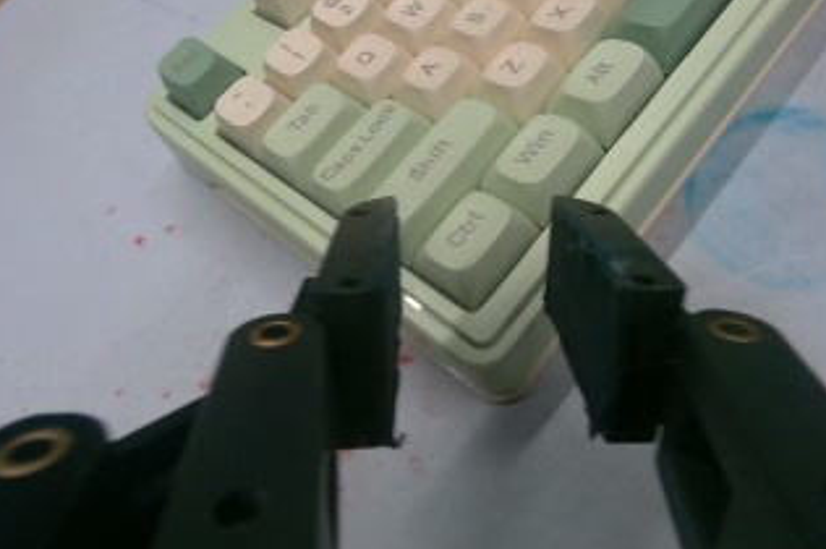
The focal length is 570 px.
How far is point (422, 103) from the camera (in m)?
0.138
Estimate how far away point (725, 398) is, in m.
0.062
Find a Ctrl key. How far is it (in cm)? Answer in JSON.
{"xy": [474, 231], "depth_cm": 11.5}
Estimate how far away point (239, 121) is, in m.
0.145
